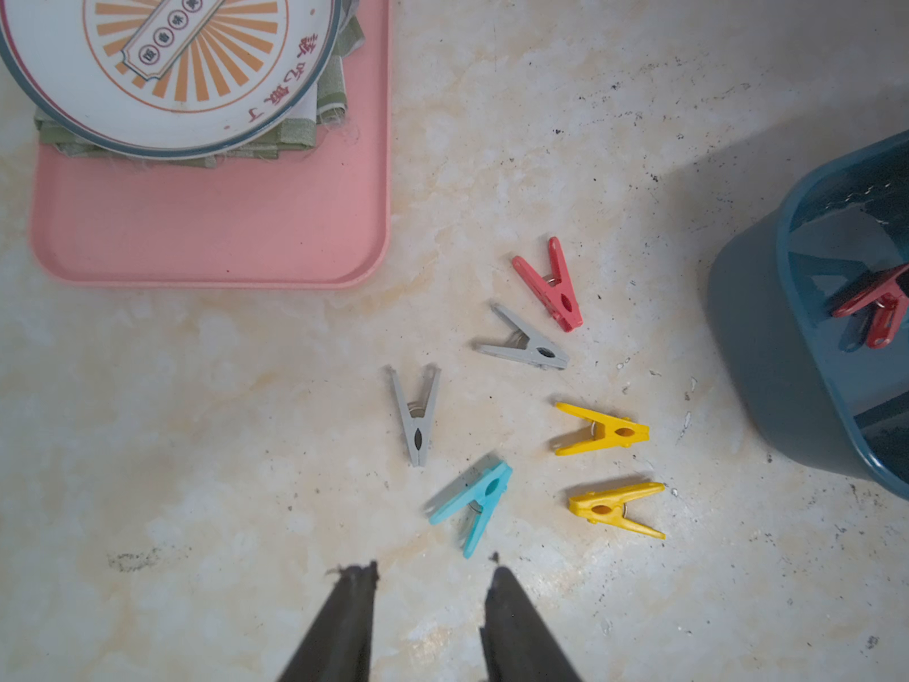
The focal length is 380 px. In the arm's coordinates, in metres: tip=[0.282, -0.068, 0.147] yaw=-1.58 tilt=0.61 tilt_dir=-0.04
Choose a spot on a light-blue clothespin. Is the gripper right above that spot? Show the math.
Light-blue clothespin: pixel (484, 491)
Where the gripper would land: (411, 481)
Offset right in the picture ≈ 0.042 m
Offset up in the picture ≈ -0.004 m
Picture right, in the arm's axes = (cos(yaw), sin(yaw)) = (cos(-1.58), sin(-1.58)) = (-0.009, -1.000)
Picture up, in the arm's axes = (-sin(yaw), cos(yaw)) = (1.000, -0.009)
Move = offset right × picture right + offset up × picture up = 0.042 × (-0.009, -1.000) + (-0.004) × (1.000, -0.009) = (-0.004, -0.042) m
Goal = tip + move = (0.282, -0.068) + (-0.004, -0.042) = (0.278, -0.110) m
Length of the move = √((-0.004)² + (-0.042)²) = 0.042 m
Lined up (within 0.02 m)? 0.042 ≥ 0.02, so no
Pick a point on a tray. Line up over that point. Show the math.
Tray: pixel (253, 223)
Where the gripper would land: (411, 481)
Offset right in the picture ≈ -0.100 m
Offset up in the picture ≈ 0.151 m
Picture right, in the arm's axes = (cos(yaw), sin(yaw)) = (cos(-1.58), sin(-1.58)) = (-0.009, -1.000)
Picture up, in the arm's axes = (-sin(yaw), cos(yaw)) = (1.000, -0.009)
Move = offset right × picture right + offset up × picture up = -0.100 × (-0.009, -1.000) + 0.151 × (1.000, -0.009) = (0.152, 0.099) m
Goal = tip + move = (0.282, -0.068) + (0.152, 0.099) = (0.434, 0.031) m
Length of the move = √(0.152² + 0.099²) = 0.181 m
Lined up before the move (within 0.02 m)? 0.181 ≥ 0.02, so no
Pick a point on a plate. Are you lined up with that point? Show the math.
Plate: pixel (166, 79)
Where the gripper would land: (411, 481)
Offset right in the picture ≈ -0.150 m
Offset up in the picture ≈ 0.231 m
Picture right, in the arm's axes = (cos(yaw), sin(yaw)) = (cos(-1.58), sin(-1.58)) = (-0.009, -1.000)
Picture up, in the arm's axes = (-sin(yaw), cos(yaw)) = (1.000, -0.009)
Move = offset right × picture right + offset up × picture up = -0.150 × (-0.009, -1.000) + 0.231 × (1.000, -0.009) = (0.232, 0.148) m
Goal = tip + move = (0.282, -0.068) + (0.232, 0.148) = (0.514, 0.080) m
Length of the move = √(0.232² + 0.148²) = 0.275 m
Lined up (within 0.02 m)? 0.275 ≥ 0.02, so no
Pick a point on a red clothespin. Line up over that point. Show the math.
Red clothespin: pixel (557, 294)
Where the gripper would land: (411, 481)
Offset right in the picture ≈ 0.089 m
Offset up in the picture ≈ 0.105 m
Picture right, in the arm's axes = (cos(yaw), sin(yaw)) = (cos(-1.58), sin(-1.58)) = (-0.009, -1.000)
Picture up, in the arm's axes = (-sin(yaw), cos(yaw)) = (1.000, -0.009)
Move = offset right × picture right + offset up × picture up = 0.089 × (-0.009, -1.000) + 0.105 × (1.000, -0.009) = (0.104, -0.090) m
Goal = tip + move = (0.282, -0.068) + (0.104, -0.090) = (0.386, -0.158) m
Length of the move = √(0.104² + (-0.090)²) = 0.138 m
Lined up before the move (within 0.02 m)? 0.138 ≥ 0.02, so no
